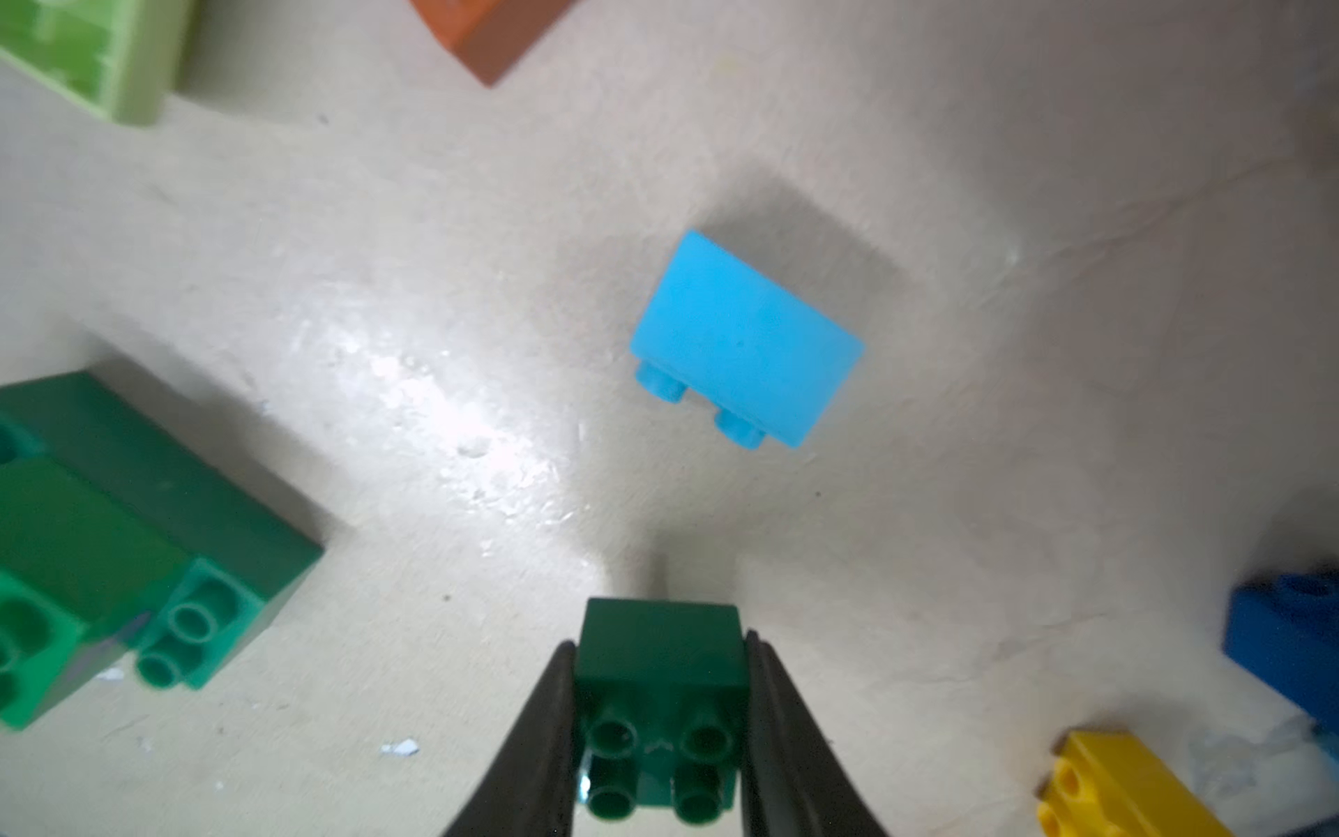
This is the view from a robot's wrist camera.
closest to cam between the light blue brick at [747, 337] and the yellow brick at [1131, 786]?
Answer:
The light blue brick
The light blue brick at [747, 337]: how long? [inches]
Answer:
1.2 in
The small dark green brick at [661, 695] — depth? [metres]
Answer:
0.084 m
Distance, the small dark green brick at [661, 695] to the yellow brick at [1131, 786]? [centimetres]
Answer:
13.1 cm
